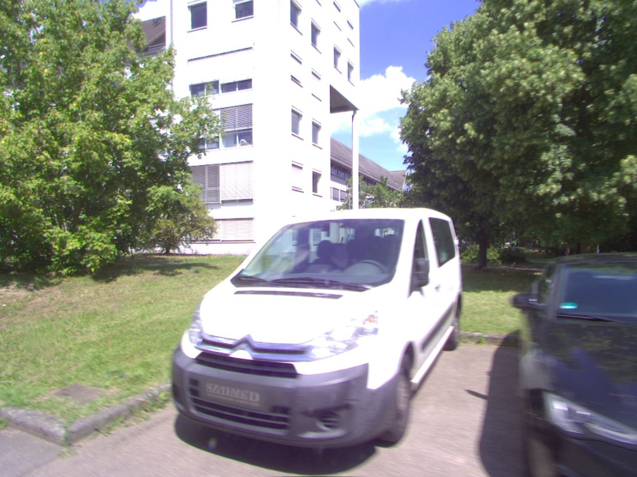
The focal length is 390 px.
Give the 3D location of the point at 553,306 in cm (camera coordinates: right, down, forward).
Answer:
(179, 50, 300)

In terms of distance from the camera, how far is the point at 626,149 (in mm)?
9094

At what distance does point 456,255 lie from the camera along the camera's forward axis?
19.7 ft

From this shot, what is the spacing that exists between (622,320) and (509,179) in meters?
7.12

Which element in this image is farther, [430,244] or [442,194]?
[442,194]

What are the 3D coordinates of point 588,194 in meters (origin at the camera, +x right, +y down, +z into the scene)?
(6.35, -1.00, 9.29)

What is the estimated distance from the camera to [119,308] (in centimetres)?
715

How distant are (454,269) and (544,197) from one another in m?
6.83

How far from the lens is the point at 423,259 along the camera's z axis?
398 cm

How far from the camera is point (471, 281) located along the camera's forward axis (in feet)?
48.5

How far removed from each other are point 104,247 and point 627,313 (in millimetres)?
9125

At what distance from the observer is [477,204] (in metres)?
16.6

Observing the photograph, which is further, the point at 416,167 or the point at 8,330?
the point at 416,167

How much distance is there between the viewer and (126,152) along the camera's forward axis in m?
10.3

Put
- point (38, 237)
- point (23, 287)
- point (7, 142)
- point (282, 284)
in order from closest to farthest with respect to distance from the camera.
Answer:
point (282, 284)
point (7, 142)
point (23, 287)
point (38, 237)

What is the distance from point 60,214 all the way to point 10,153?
2.96 meters

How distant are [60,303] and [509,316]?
8455mm

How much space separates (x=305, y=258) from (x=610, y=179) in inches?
321

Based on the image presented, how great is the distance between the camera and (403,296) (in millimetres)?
3015

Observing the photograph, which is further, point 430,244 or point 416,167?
point 416,167

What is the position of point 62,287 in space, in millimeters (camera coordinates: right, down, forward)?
(-5457, 1006, 8253)

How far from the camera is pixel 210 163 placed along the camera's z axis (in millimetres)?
22801

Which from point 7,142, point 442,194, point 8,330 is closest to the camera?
point 8,330
